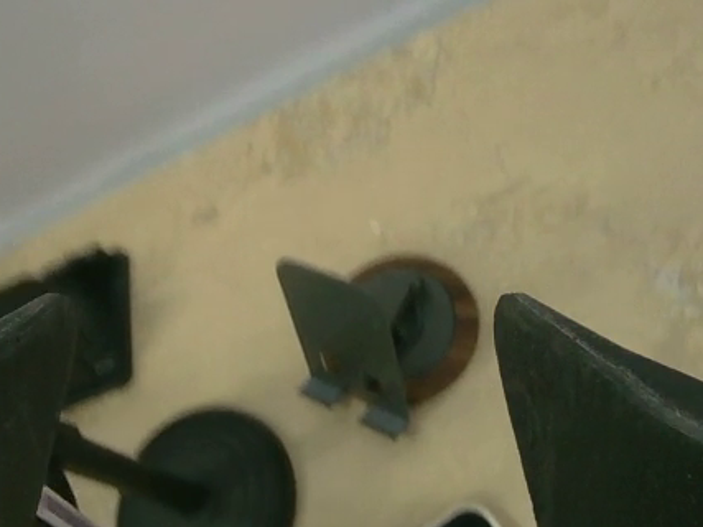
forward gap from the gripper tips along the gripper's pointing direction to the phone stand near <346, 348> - 0.11 meters
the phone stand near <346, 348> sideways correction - right 0.03 meters
